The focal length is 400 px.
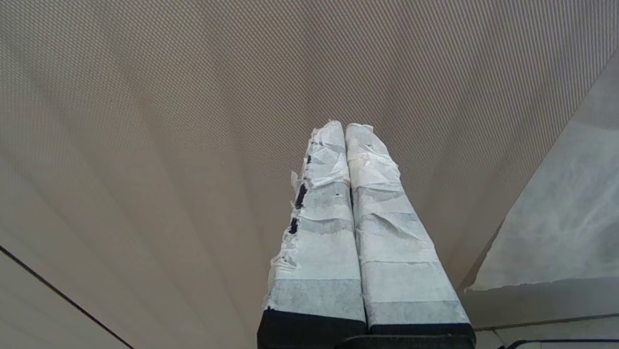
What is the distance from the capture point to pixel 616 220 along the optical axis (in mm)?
399

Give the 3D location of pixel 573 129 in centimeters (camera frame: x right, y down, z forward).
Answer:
(23.5, -4.0, 35.6)

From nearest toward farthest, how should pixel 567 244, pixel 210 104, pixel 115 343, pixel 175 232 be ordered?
pixel 210 104, pixel 175 232, pixel 567 244, pixel 115 343

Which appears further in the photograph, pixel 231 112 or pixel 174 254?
pixel 174 254

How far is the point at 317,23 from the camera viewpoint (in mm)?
189

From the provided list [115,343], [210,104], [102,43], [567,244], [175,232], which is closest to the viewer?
[102,43]

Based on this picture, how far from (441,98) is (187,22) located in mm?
144

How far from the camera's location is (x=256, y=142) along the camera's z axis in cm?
24.9

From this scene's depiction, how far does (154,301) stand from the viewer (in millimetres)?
434

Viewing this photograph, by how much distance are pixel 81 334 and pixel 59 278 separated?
16.5cm

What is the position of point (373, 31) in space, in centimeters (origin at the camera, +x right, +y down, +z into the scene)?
(3.1, -7.0, 19.4)

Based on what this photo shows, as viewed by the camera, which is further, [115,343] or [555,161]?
[115,343]

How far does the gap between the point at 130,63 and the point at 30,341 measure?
0.477m

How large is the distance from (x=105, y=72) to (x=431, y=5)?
0.163 metres

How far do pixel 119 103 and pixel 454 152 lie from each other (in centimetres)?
21.0

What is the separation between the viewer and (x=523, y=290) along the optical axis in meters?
0.553

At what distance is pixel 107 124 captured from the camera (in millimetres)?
229

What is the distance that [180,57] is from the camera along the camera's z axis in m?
0.198

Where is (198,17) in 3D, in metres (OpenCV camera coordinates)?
(-0.051, -0.071, 0.182)

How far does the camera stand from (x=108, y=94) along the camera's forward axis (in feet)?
0.699

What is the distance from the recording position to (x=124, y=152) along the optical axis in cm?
24.8

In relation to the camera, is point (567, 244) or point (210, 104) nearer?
point (210, 104)
